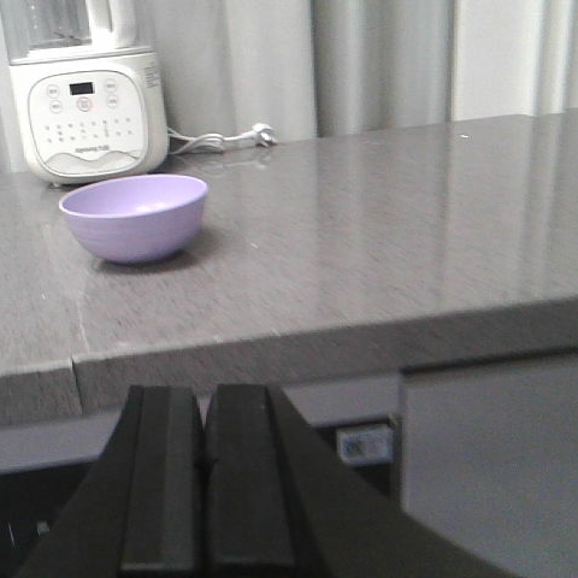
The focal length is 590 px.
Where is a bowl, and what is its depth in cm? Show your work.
Pixel: (129, 219)
Edge pixels: (68, 226), (202, 212)
Span in the image = √((202 - 68)² + (226 - 212)²) = 135 px
True span ≈ 11.5 cm
Distance = focal length · true span / span in the image = 590 · 11.5 / 135 = 50.3 cm
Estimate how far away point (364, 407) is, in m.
0.432
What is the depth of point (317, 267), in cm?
48.8
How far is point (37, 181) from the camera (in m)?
0.895
